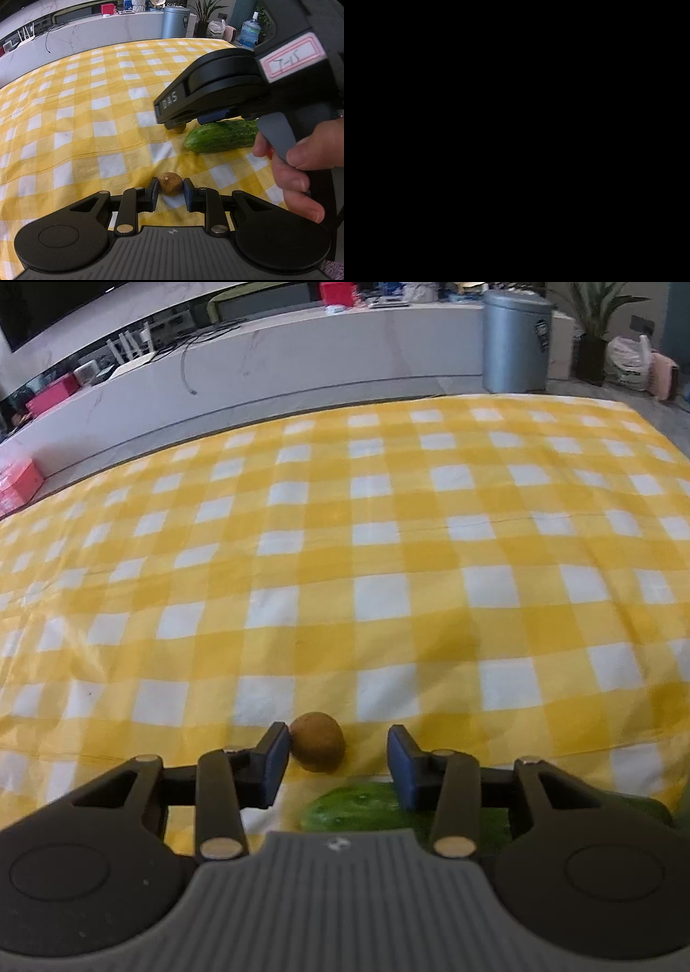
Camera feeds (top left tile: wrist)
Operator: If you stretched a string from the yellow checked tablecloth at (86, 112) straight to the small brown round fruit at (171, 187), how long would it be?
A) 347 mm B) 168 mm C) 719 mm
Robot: B
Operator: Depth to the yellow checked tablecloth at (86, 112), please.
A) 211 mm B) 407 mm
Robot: A
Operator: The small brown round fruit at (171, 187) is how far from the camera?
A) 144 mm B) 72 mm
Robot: A
